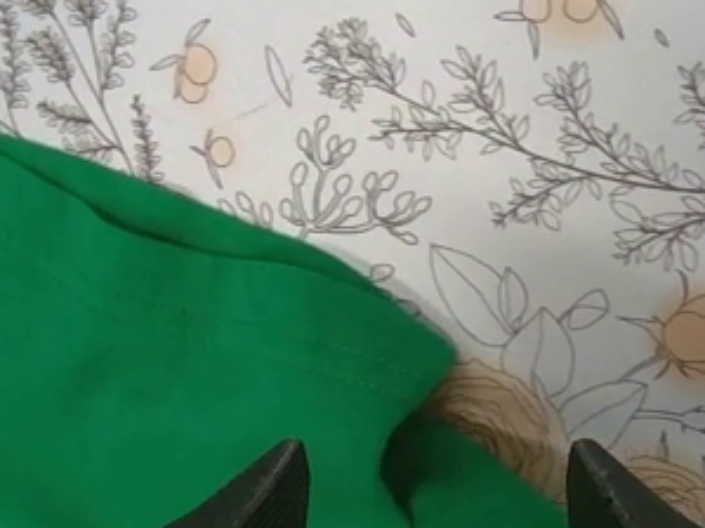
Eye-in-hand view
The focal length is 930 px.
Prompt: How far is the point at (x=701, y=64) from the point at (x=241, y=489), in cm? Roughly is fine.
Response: approximately 11 cm

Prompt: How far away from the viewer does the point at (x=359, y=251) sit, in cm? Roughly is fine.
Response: approximately 20 cm

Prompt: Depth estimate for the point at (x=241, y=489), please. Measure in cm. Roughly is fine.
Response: approximately 12 cm

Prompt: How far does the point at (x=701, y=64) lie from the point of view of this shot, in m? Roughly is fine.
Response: approximately 0.17 m

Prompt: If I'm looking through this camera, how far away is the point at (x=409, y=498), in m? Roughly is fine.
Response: approximately 0.19 m

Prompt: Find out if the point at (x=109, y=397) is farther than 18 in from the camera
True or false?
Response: false

